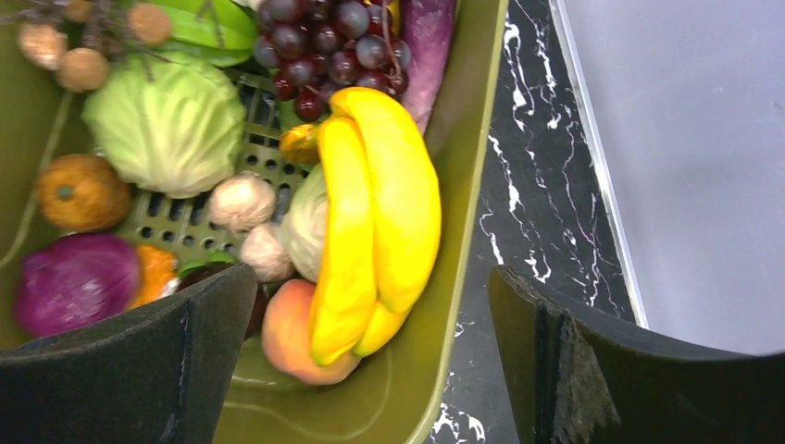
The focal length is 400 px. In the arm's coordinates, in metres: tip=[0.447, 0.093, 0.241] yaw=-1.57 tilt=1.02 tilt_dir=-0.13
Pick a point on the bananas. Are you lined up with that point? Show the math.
Bananas: at (380, 213)
Going straight down, the gripper lands at: (348, 274)
Offset right in the picture ≈ 0.015 m
Offset up in the picture ≈ 0.032 m
Picture right, in the arm's axes = (cos(yaw), sin(yaw)) = (cos(-1.57), sin(-1.57)) = (0.001, -1.000)
Picture up, in the arm's axes = (-sin(yaw), cos(yaw)) = (1.000, 0.001)
Move = offset right × picture right + offset up × picture up = 0.015 × (0.001, -1.000) + 0.032 × (1.000, 0.001) = (0.032, -0.015) m
Goal = tip + move = (0.447, 0.093) + (0.032, -0.015) = (0.479, 0.078) m
Distance to move = √(0.032² + (-0.015)²) = 0.035 m
Lined up (within 0.02 m)? 0.035 ≥ 0.02, so no
